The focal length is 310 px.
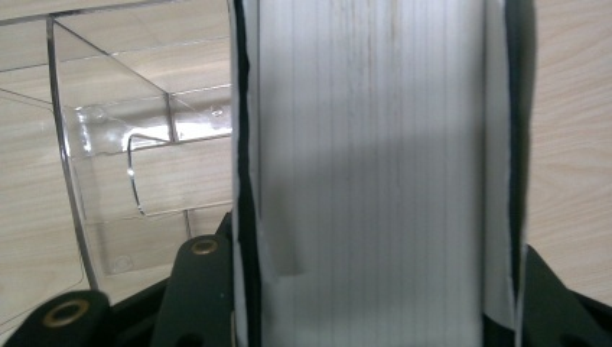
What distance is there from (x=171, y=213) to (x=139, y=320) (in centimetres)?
20.8

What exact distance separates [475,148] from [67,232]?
297mm

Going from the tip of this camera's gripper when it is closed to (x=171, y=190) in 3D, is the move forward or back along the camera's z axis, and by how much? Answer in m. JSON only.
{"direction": "forward", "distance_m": 0.143}

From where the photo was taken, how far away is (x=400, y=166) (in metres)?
0.07

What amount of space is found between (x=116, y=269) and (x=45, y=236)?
60mm

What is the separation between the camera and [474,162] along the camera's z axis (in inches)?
2.56

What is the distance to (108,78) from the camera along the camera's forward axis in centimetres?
25.1

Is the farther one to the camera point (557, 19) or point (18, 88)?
point (557, 19)

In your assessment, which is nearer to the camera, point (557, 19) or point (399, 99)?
point (399, 99)

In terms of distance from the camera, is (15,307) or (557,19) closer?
(15,307)

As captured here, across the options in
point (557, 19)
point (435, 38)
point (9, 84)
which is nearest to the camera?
point (435, 38)

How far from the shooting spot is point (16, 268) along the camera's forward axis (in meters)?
0.25

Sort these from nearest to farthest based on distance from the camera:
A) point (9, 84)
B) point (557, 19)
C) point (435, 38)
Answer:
point (435, 38) < point (9, 84) < point (557, 19)

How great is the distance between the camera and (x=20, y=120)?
0.24 m

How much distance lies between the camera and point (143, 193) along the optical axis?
25.5 cm

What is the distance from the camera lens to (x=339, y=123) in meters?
0.07

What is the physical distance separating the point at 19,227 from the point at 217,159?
16.3cm

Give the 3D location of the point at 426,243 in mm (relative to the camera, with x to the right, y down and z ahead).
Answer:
(25, 15, 66)

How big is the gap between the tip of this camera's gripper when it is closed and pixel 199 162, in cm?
17.4

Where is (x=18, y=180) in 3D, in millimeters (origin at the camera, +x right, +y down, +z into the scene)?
(-226, 5, 244)

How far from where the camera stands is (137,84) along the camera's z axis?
25.4 centimetres

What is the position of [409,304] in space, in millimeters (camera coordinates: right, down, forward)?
(22, 28, 67)

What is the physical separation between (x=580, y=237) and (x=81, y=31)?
0.39m

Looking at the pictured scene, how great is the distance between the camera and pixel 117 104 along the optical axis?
0.25m

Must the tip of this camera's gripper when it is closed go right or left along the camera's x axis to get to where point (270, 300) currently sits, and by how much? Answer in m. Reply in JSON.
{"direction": "left", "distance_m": 0.017}

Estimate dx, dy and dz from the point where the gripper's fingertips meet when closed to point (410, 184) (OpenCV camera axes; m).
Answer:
(0.012, -0.005, -0.048)
